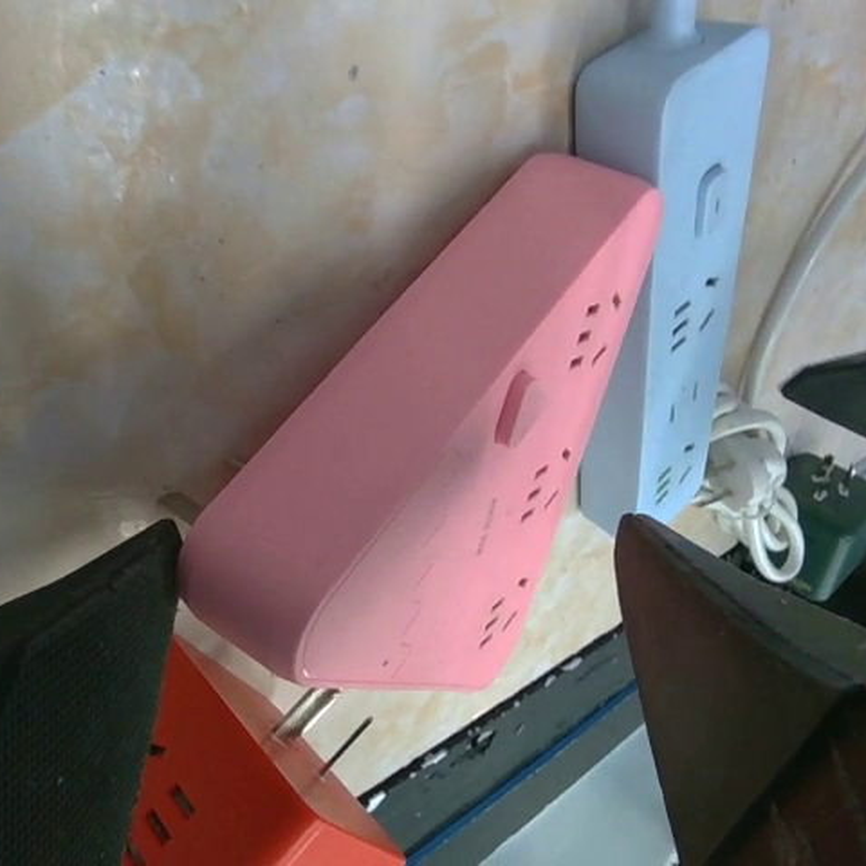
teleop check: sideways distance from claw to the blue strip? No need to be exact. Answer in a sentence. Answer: Relative to the jaws, the side-to-side position of the blue strip is 27 mm to the right.
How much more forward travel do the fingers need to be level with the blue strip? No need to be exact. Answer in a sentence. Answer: For the fingertips to be even with the blue strip, the arm must advance 14 mm.
